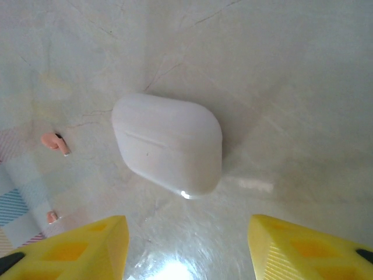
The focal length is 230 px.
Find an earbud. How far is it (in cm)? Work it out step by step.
Position in the image: (55, 142)
Edges: (43, 135), (68, 147)
Size in pixels = sqrt((68 - 43)^2 + (147 - 135)^2) = 28 px
Actual size ≈ 2.8 cm
Distance from the camera = focal length * actual size / size in pixels = 230 * 2.8 / 28 = 23.0 cm
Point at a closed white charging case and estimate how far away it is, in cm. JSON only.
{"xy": [168, 142], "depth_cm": 9.2}
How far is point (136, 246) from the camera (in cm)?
22.4
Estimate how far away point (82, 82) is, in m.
0.159
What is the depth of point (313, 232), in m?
0.073
